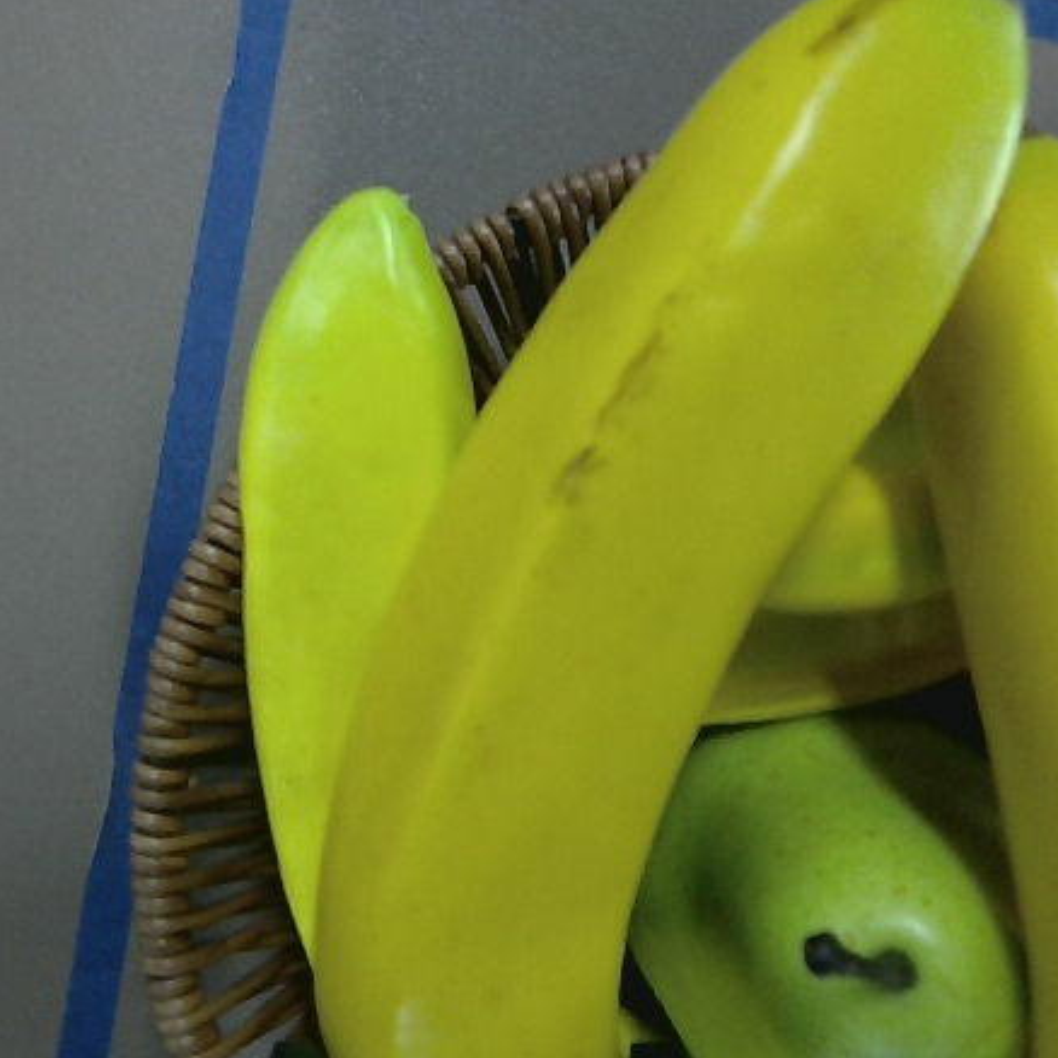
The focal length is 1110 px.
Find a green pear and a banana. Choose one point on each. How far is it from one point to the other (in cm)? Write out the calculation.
Green pear: at (824, 926), depth ≈ 13.6 cm
Banana: at (764, 291), depth ≈ 11.3 cm
Difference in the image plane ≈ 7.5 cm
Depth difference = 13.6 - 11.3 = 2.3 cm
Distance = √(difference in the image plane² + depth difference²) = √(7.5² + 2.3²) = 7.8 cm
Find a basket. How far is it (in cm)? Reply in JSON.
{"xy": [228, 979], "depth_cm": 19.2}
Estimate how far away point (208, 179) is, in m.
0.230
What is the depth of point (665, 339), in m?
0.115
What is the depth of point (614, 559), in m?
0.117
